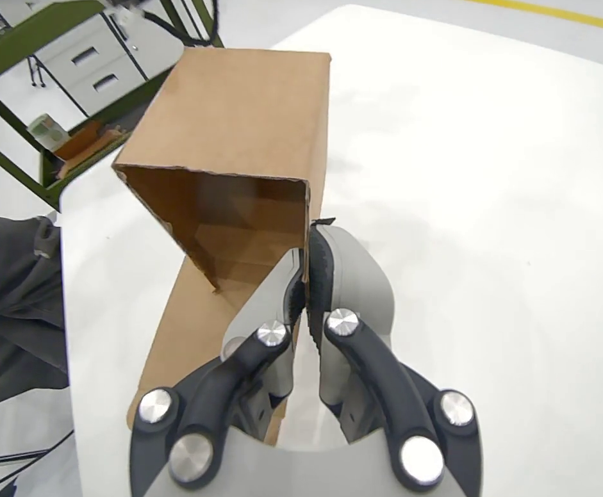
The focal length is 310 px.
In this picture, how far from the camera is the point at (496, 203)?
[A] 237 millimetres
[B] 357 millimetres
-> A
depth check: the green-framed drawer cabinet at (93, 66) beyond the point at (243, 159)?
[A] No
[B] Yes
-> B
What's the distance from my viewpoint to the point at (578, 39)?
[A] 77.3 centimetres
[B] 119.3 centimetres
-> B
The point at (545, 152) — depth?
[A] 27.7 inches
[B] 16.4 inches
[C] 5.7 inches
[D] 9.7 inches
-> D
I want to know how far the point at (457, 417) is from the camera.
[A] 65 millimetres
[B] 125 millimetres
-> A
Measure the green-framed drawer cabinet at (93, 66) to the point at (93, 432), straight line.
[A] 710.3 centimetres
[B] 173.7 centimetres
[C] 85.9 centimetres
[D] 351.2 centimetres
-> B
